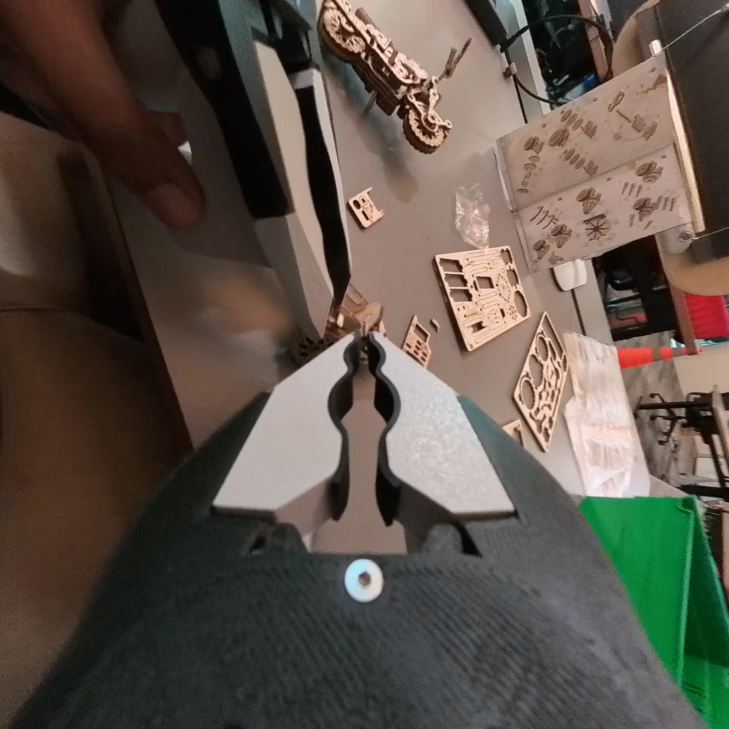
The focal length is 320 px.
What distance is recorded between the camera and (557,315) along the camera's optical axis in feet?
1.492

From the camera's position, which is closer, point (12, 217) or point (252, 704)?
point (252, 704)

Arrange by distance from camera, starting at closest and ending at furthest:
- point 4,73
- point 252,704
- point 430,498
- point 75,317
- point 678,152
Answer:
1. point 252,704
2. point 430,498
3. point 4,73
4. point 75,317
5. point 678,152

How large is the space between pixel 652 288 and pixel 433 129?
1753 millimetres

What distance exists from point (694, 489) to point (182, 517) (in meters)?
5.164

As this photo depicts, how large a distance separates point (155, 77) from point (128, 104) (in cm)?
1.2

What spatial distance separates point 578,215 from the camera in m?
0.381

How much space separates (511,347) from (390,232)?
7.62 inches

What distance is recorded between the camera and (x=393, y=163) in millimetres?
264

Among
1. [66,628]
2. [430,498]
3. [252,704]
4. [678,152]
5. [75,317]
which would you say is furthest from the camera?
[678,152]

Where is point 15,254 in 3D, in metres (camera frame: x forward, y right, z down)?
(0.175, -0.192, -0.061)

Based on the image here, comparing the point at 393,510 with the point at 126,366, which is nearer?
the point at 393,510

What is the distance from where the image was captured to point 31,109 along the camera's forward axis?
0.329 feet

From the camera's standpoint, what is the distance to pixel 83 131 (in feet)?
0.285

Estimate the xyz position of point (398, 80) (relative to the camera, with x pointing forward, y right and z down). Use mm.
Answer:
(227, 25, -207)

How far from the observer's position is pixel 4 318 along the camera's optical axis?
0.161 metres

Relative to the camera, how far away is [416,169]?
0.284 meters

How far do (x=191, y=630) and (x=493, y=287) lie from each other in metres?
0.355

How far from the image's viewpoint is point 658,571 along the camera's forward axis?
0.269 meters

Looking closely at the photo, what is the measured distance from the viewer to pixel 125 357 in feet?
0.662

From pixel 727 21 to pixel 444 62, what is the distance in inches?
11.19

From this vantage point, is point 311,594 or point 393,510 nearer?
point 311,594

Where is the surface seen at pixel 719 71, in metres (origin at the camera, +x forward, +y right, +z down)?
(0.325, 0.373, -0.307)
